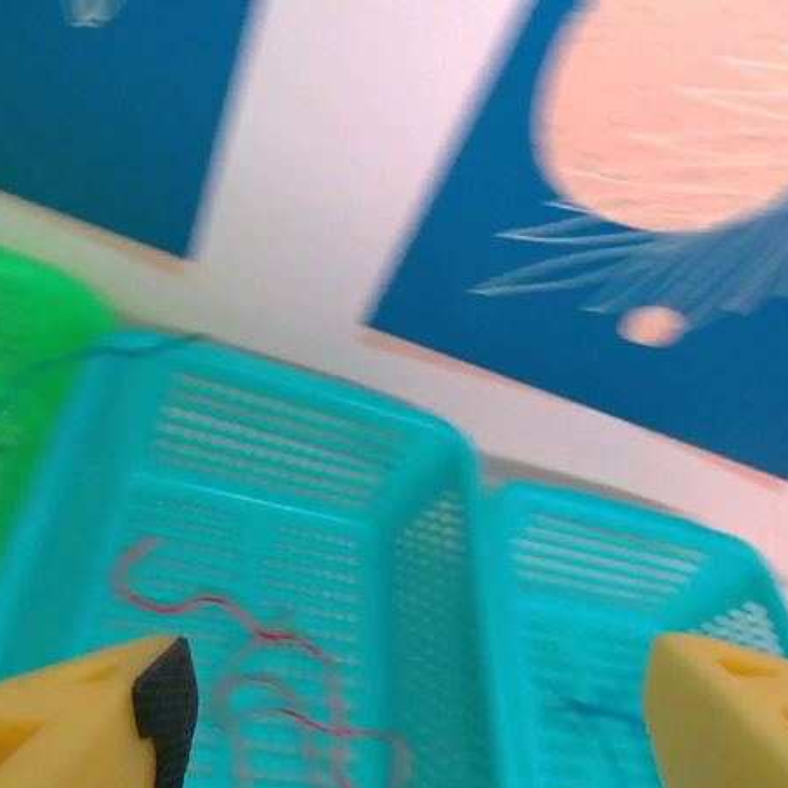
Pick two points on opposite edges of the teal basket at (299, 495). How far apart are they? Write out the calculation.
Real span ≈ 25.3 cm
Edge pixels: (12, 531), (485, 675)
Span in pixels = sqrt((485 - 12)^2 + (675 - 531)^2) = 494 px
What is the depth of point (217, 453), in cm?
47.5
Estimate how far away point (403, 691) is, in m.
0.429
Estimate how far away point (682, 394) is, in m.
0.530
